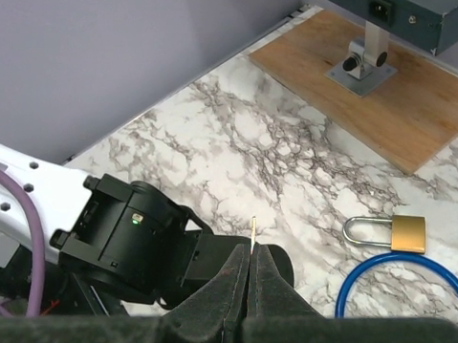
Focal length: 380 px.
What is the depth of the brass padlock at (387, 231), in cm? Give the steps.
Actual size ≈ 11.4 cm
Edges: (344, 227), (425, 235)
Apparent size = √((425 − 344)² + (235 − 227)²) = 81 px
Distance = focal length × actual size ÷ apparent size = 380 × 11.4 ÷ 81 = 53.5 cm
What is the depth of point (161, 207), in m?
0.276
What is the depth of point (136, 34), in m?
0.726
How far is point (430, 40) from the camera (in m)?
0.337
